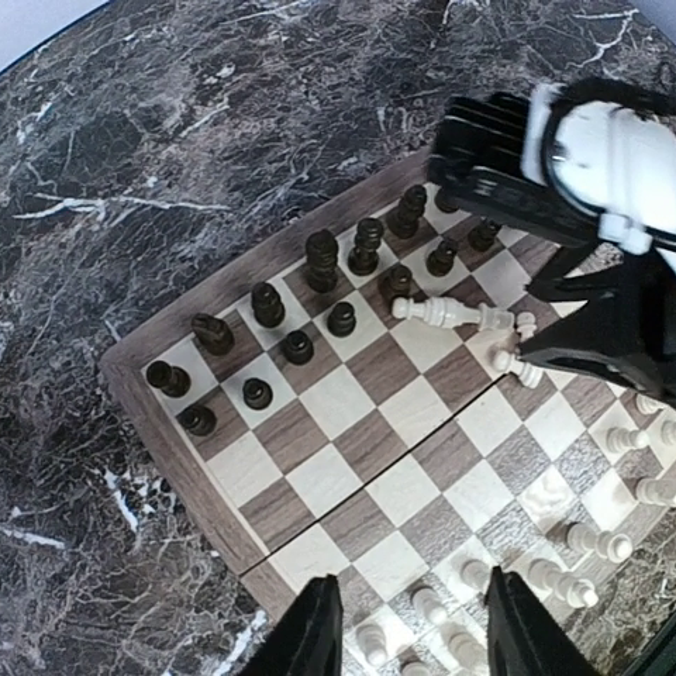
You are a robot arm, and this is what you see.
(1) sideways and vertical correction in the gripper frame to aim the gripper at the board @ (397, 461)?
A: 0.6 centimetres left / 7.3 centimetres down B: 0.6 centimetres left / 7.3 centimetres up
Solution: A
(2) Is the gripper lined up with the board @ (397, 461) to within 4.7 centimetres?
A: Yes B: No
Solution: B
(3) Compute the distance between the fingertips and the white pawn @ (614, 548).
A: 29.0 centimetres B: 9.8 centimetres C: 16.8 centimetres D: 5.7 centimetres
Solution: C
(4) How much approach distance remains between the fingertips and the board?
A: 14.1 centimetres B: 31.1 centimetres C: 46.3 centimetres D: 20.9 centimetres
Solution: A
